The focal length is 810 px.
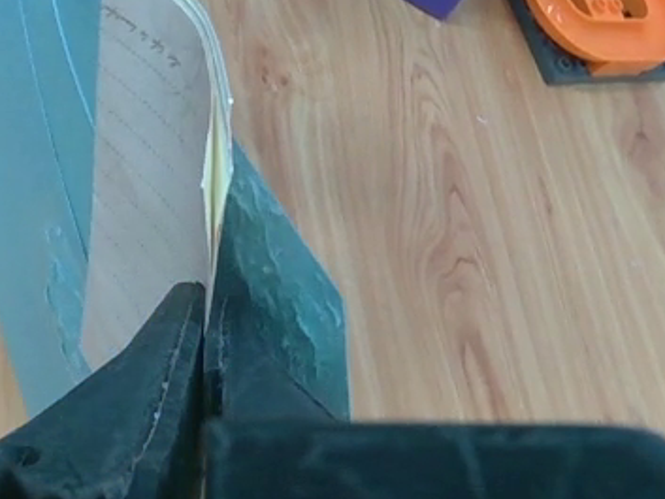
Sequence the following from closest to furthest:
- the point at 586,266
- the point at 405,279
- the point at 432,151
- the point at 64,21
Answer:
the point at 64,21 < the point at 405,279 < the point at 432,151 < the point at 586,266

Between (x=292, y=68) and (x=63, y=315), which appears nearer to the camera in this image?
(x=63, y=315)

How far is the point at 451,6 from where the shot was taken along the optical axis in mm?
482

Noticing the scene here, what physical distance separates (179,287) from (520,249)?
338 mm

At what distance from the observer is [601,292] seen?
0.476 metres

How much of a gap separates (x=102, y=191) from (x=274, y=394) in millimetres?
80

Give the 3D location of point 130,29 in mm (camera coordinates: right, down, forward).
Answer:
(-37, -40, 143)

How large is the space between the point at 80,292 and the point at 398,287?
243mm

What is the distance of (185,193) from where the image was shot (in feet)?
0.462

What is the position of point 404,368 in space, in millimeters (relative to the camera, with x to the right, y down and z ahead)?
(32, 55, 385)

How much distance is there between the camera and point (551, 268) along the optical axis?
462mm

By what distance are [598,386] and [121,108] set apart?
0.361 m

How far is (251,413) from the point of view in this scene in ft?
0.287

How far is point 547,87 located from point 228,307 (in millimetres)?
433

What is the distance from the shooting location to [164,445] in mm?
81

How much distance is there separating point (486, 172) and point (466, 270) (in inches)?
2.63

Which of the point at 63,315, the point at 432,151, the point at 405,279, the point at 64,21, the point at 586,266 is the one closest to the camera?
the point at 64,21

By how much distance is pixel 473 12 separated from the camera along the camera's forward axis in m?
0.511

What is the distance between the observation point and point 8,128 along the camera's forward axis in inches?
6.88

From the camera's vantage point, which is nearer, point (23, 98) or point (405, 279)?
point (23, 98)

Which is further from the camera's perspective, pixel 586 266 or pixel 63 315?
pixel 586 266

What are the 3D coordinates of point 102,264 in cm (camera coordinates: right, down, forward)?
(-4.8, 0.3, 16.5)

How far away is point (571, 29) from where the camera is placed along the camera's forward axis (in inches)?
20.23
